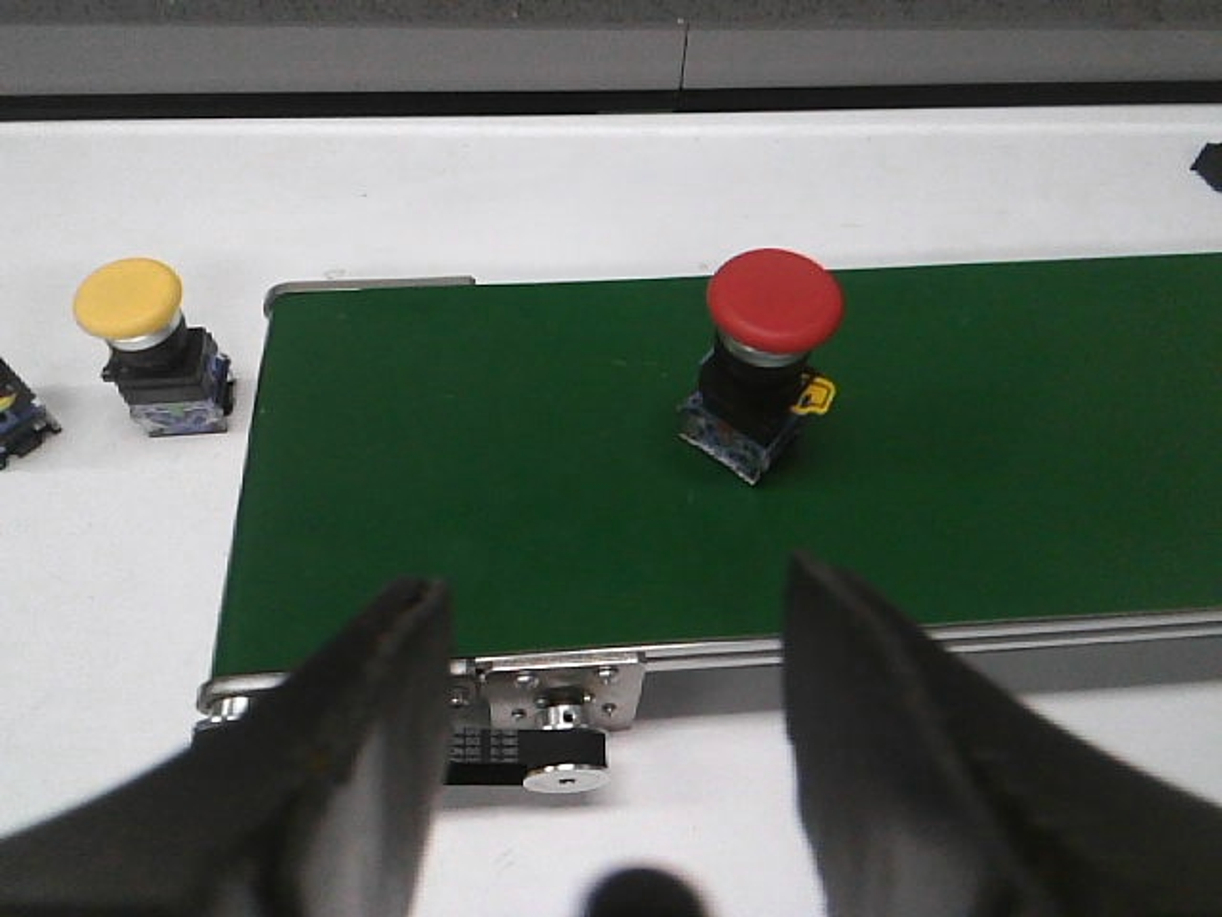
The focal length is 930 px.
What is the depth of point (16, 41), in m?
0.483
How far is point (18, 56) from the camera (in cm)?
49.1
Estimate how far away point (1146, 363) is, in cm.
35.1
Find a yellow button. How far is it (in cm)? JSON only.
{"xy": [128, 297], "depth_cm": 35.0}
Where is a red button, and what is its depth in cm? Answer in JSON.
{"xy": [774, 300], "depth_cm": 26.5}
